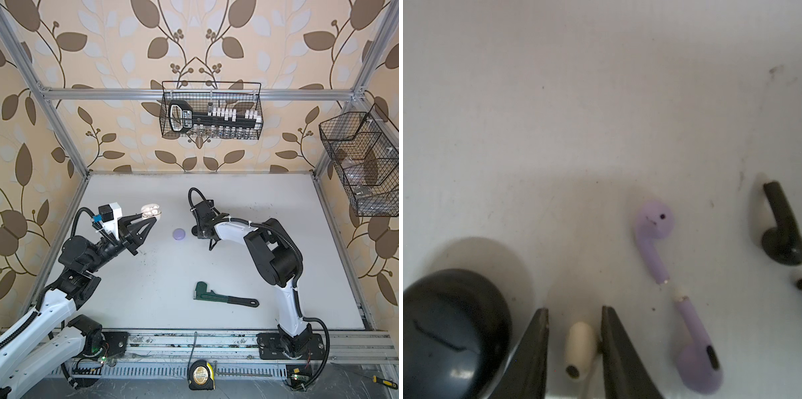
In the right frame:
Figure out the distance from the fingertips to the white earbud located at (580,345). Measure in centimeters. 0.9
